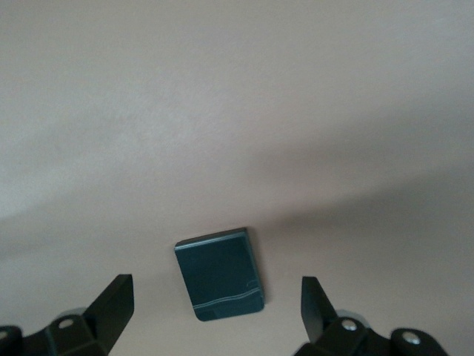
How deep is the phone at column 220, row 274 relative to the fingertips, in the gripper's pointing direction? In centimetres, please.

10.5

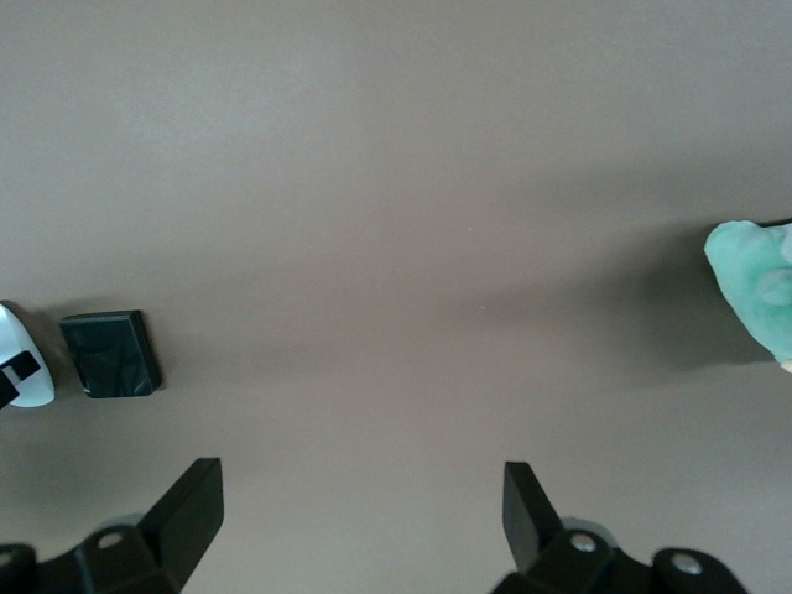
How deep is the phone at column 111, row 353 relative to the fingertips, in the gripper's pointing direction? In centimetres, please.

28.3

